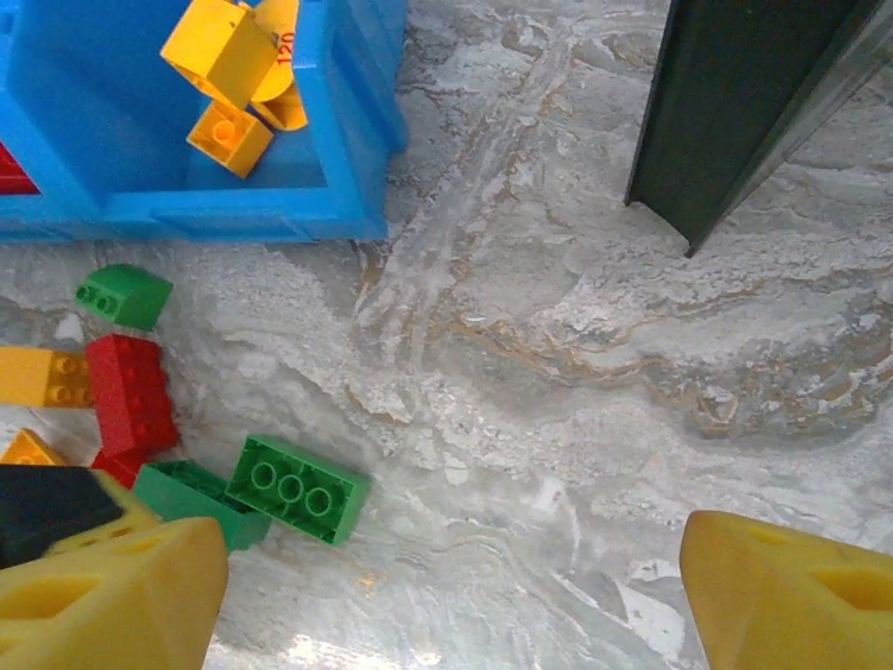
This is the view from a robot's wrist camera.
**To spot the glossy yellow brick at x=38, y=377 near the beginning of an edge-to-edge sweep of the photo, should the sweep begin at the right or left edge?**
left

**To slide the glossy yellow brick at x=38, y=377 to the nearest side edge of the photo, which way should it move, left or right?**
left

